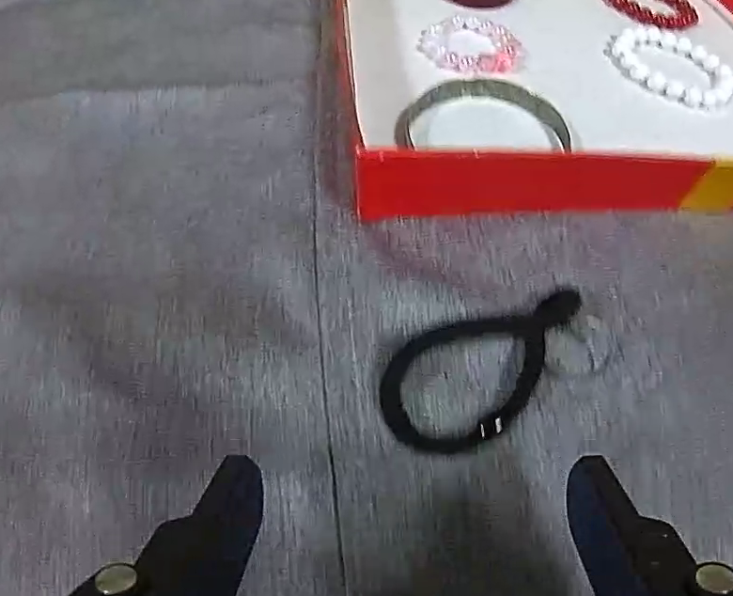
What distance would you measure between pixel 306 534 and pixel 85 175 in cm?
16.4

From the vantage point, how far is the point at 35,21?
0.31 metres

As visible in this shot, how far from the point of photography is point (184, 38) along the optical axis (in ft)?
0.89

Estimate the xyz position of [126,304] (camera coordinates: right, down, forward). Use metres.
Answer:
(-0.076, 0.001, 0.172)

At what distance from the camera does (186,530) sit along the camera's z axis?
0.293 ft

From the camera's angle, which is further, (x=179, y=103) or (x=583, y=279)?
(x=179, y=103)

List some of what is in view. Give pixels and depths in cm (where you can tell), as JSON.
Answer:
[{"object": "red box", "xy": [609, 191], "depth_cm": 18.5}, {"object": "black hair tie", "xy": [466, 374]}]

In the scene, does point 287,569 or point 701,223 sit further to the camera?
point 701,223

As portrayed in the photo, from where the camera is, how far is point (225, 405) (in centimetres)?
15.3

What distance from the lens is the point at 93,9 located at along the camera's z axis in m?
0.30

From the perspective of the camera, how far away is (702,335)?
164 millimetres

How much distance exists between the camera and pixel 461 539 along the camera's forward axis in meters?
0.13

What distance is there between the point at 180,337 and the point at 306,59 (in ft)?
0.51

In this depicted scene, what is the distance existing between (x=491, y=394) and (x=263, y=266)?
3.18 inches

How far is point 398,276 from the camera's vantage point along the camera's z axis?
0.580 ft

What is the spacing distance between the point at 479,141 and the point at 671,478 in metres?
0.14

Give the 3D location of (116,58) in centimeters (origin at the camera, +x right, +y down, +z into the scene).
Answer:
(-13.1, -12.4, 26.2)
